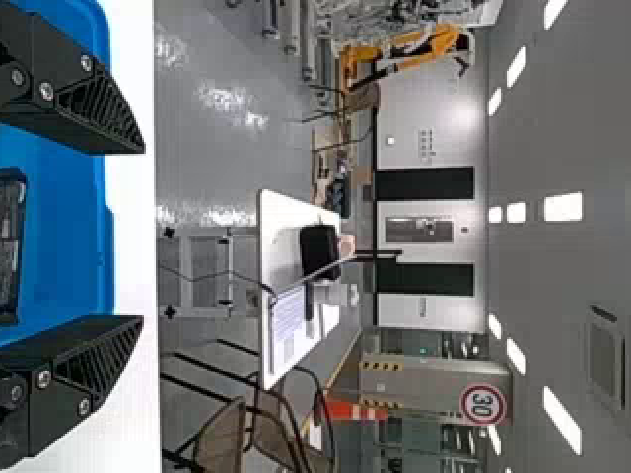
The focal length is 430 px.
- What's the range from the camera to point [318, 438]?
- 478 cm.
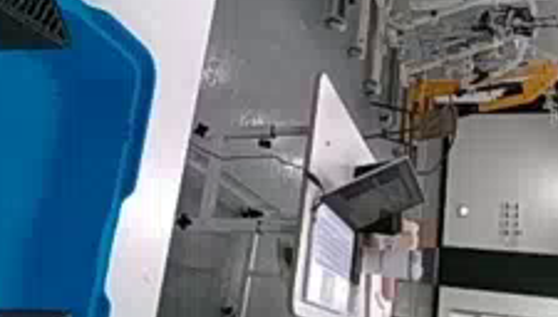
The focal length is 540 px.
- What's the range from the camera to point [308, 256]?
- 124 cm.
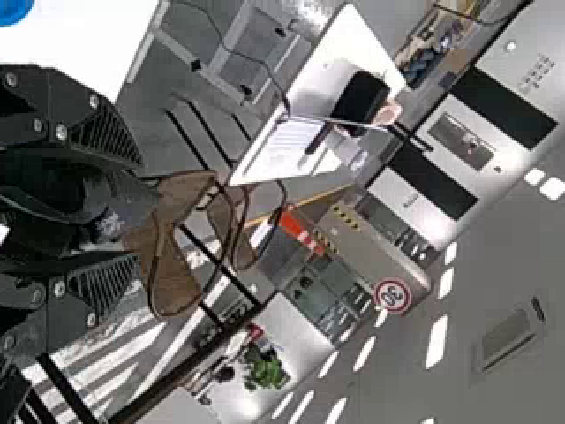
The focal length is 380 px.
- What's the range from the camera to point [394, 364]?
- 577 cm.
